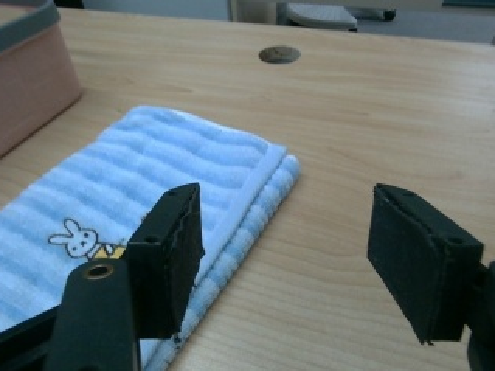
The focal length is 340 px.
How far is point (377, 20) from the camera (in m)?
1.87
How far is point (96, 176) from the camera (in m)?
0.23
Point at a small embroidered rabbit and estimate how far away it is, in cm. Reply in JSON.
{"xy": [79, 242], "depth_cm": 19.9}
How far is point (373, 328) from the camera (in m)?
0.17
